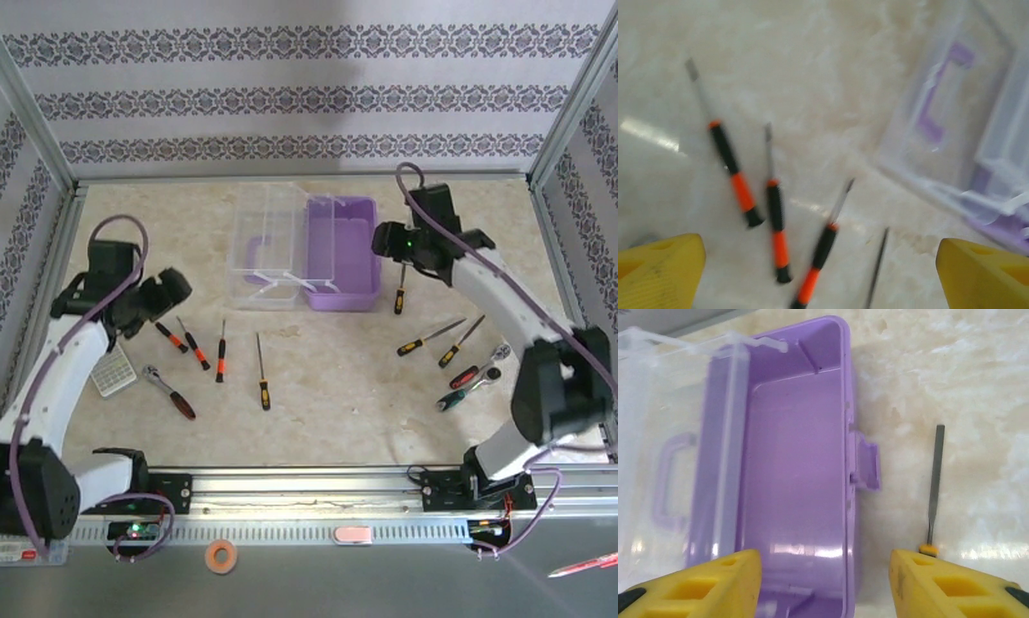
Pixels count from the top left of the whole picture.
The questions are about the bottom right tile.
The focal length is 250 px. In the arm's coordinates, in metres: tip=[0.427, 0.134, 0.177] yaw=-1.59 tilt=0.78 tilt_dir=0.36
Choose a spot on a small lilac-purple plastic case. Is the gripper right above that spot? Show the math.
Small lilac-purple plastic case: at (792, 503)
Where the gripper would land: (884, 545)
Offset right in the picture ~ -0.097 m
Offset up in the picture ~ 0.044 m
Picture right, in the arm's axes = (cos(yaw), sin(yaw)) = (cos(-1.59), sin(-1.59)) = (-0.019, -1.000)
Picture up, in the arm's axes = (-sin(yaw), cos(yaw)) = (1.000, -0.019)
Move = offset right * picture right + offset up * picture up = -0.097 * (-0.019, -1.000) + 0.044 * (1.000, -0.019) = (0.046, 0.096) m
New position = tip + move = (0.427, 0.134) + (0.046, 0.096) = (0.473, 0.230) m
Length of the move = sqrt(0.046**2 + 0.096**2) = 0.106 m
Lined up (within 0.02 m)? 0.106 >= 0.02, so no
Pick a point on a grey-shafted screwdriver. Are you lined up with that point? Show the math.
Grey-shafted screwdriver: at (933, 483)
Where the gripper would land: (884, 545)
Offset right in the picture ~ 0.050 m
Offset up in the picture ~ 0.056 m
Picture right, in the arm's axes = (cos(yaw), sin(yaw)) = (cos(-1.59), sin(-1.59)) = (-0.019, -1.000)
Picture up, in the arm's axes = (-sin(yaw), cos(yaw)) = (1.000, -0.019)
Move = offset right * picture right + offset up * picture up = 0.050 * (-0.019, -1.000) + 0.056 * (1.000, -0.019) = (0.055, -0.051) m
New position = tip + move = (0.427, 0.134) + (0.055, -0.051) = (0.482, 0.083) m
Length of the move = sqrt(0.055**2 + (-0.051)**2) = 0.075 m
Lined up (within 0.02 m)? 0.075 >= 0.02, so no
